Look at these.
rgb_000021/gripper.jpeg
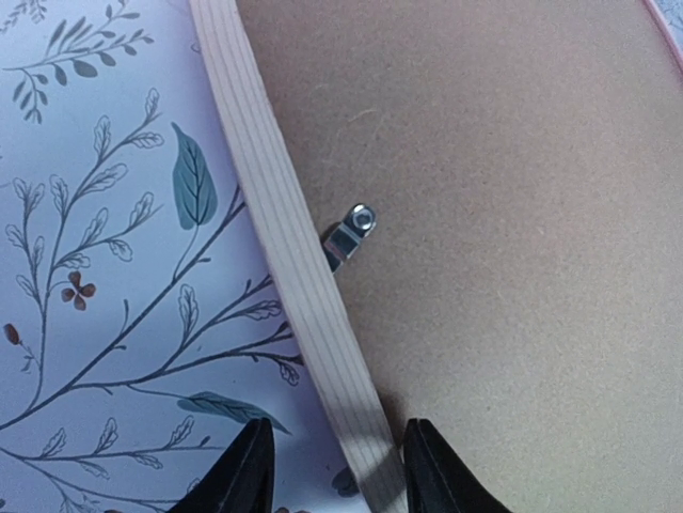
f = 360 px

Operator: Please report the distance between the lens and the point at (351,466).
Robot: 89 millimeters
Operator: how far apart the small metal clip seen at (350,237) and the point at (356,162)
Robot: 23 millimeters
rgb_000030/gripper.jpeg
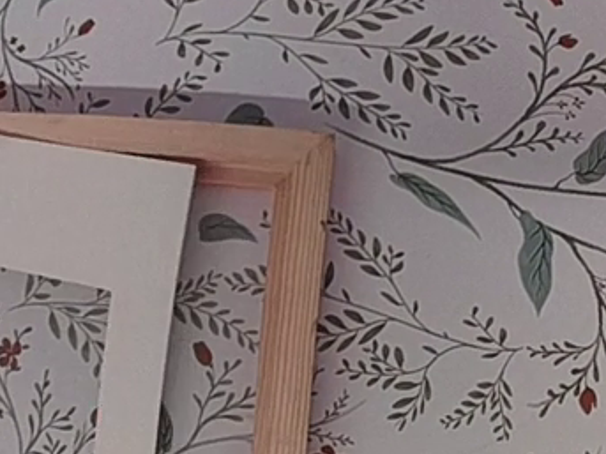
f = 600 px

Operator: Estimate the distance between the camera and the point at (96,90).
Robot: 243 millimeters
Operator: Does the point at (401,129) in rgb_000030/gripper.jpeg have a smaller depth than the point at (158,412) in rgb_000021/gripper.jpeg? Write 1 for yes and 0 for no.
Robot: 0
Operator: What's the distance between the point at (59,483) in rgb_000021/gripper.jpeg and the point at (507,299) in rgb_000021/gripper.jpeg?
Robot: 170 millimeters
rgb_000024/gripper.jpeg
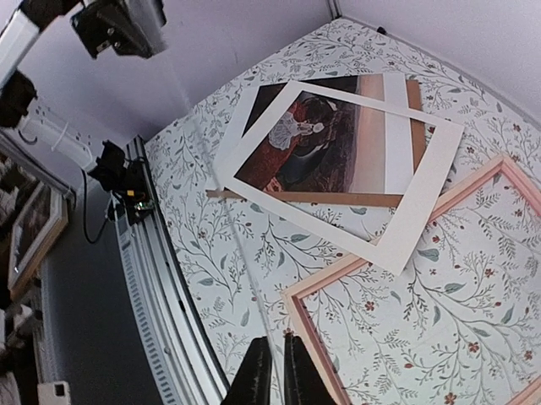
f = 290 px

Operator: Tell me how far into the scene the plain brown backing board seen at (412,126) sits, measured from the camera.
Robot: 471 millimeters
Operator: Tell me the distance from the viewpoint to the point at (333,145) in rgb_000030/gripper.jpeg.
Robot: 217 millimeters
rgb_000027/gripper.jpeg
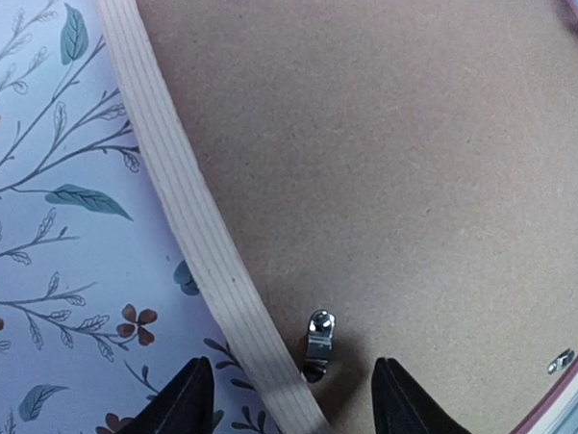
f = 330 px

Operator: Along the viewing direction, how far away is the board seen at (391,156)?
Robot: 117 millimeters
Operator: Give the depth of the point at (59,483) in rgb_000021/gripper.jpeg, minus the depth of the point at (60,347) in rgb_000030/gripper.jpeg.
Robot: -144 millimeters
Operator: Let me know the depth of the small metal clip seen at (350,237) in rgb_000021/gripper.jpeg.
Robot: 104 millimeters
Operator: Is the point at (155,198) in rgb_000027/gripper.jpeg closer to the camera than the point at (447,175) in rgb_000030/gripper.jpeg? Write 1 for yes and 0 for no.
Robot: 1
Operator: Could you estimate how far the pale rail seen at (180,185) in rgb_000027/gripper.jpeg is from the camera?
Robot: 91 millimeters
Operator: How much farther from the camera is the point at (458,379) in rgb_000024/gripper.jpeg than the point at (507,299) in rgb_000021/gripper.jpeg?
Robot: 158 millimeters
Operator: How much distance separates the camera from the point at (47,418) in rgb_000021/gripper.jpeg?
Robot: 86 millimeters
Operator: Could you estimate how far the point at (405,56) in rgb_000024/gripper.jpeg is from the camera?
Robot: 568 millimeters
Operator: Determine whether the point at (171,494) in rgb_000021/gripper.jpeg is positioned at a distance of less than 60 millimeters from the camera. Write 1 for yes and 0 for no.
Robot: 0
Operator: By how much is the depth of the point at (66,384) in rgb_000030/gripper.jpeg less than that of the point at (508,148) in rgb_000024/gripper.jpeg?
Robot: 157 millimeters
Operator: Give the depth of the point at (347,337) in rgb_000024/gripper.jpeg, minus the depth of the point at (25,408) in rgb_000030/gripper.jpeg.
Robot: 132 millimeters
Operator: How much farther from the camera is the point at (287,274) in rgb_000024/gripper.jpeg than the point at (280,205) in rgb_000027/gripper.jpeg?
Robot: 324 millimeters
